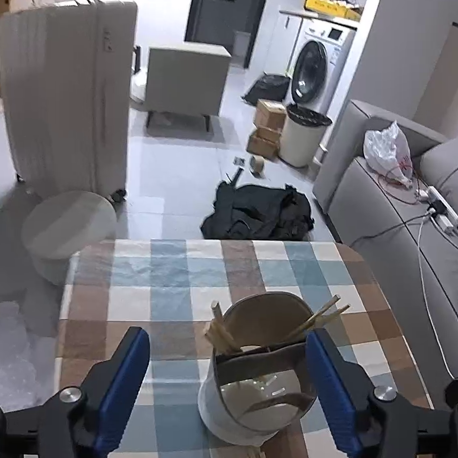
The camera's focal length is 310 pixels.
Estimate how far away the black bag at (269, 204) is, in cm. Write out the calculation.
Actual span ≈ 36.7 cm
Opposite edges: (214, 203), (309, 205)
Apparent span = √((309 − 214)² + (205 − 203)²) = 95 px
Distance = focal length × actual span ÷ apparent span = 310 × 36.7 ÷ 95 = 119.8 cm
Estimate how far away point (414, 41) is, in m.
1.114
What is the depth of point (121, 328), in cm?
41.5
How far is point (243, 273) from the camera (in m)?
0.532
